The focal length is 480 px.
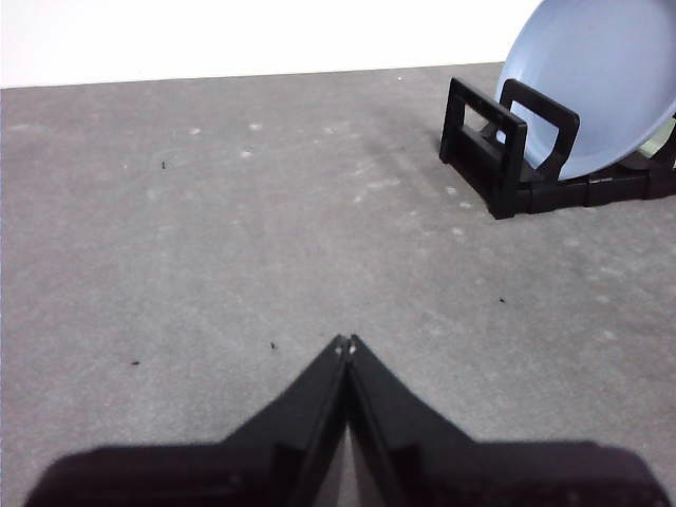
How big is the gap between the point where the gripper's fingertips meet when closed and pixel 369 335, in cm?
14.6

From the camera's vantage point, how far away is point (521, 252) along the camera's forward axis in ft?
1.137

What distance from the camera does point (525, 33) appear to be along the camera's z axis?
449 mm

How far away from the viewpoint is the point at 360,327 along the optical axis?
282mm

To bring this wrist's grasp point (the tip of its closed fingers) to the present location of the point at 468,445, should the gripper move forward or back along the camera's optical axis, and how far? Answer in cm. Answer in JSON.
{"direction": "back", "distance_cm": 7.5}

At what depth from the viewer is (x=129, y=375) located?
25.0 centimetres

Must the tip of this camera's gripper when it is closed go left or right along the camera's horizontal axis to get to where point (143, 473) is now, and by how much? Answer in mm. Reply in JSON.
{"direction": "left", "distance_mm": 22}

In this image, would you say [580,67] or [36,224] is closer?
[36,224]

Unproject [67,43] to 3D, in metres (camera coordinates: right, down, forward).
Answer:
(-0.354, -0.268, 0.611)

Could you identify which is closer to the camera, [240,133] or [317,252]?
[317,252]

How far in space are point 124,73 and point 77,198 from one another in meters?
0.332

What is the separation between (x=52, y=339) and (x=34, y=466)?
0.079 meters

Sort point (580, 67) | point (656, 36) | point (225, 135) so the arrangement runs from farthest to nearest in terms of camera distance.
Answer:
point (225, 135) → point (580, 67) → point (656, 36)

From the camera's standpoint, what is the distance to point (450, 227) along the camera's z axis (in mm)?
372

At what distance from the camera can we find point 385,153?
480 mm

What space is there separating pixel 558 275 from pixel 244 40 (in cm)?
53.8

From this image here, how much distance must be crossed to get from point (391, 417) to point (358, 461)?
0.076 feet

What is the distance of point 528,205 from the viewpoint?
387 millimetres

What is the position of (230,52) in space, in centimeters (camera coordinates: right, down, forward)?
(-16.0, -28.0, 66.8)

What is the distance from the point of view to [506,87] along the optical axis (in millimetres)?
442

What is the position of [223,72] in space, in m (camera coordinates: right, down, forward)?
(-0.173, -0.257, 0.680)

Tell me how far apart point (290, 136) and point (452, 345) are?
31.9 centimetres

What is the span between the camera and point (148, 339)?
27.0cm

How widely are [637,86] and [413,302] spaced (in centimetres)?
24.7

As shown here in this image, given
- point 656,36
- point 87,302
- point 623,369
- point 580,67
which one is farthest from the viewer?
point 580,67

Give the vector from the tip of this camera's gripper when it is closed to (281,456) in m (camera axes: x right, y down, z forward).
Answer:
(-0.008, -0.002, -0.074)

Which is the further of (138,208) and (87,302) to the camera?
(138,208)
